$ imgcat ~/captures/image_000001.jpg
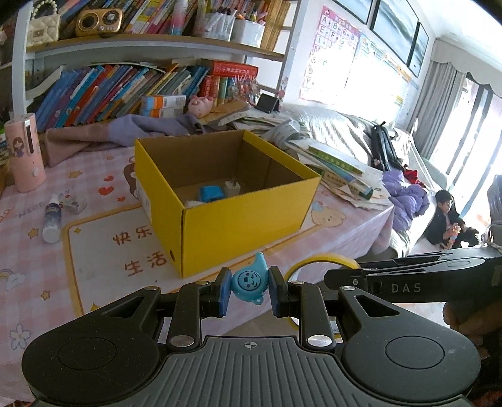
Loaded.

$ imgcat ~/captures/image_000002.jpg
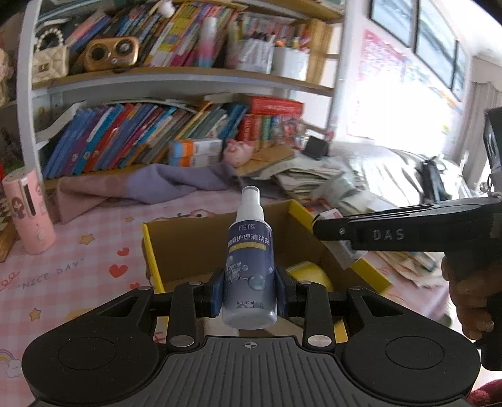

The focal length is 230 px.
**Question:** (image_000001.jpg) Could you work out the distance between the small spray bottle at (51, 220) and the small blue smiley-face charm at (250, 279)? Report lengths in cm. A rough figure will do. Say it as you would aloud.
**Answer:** Thirty-six centimetres.

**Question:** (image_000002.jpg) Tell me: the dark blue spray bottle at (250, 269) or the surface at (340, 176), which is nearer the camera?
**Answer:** The dark blue spray bottle at (250, 269).

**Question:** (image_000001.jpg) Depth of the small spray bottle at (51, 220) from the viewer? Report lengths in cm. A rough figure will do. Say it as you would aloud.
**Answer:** Twenty-eight centimetres.

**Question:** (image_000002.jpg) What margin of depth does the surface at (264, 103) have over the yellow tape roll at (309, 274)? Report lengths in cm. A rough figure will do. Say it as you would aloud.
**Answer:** Forty-five centimetres.

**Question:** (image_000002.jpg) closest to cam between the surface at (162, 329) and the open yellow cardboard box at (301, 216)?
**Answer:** The surface at (162, 329).

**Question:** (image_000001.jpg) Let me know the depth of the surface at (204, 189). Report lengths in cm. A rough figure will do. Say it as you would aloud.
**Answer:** Forty-five centimetres.

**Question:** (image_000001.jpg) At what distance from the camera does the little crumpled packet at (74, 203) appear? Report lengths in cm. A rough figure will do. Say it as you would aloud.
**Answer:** Thirty-four centimetres.

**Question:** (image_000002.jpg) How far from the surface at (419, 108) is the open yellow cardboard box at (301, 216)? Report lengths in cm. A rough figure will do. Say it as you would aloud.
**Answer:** One hundred ninety centimetres.

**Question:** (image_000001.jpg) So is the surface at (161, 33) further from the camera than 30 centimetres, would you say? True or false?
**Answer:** True.

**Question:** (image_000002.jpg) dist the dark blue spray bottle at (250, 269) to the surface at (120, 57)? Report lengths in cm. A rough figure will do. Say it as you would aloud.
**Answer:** Sixty centimetres.

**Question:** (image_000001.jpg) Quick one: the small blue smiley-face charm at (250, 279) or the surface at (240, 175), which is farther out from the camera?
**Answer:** The surface at (240, 175).

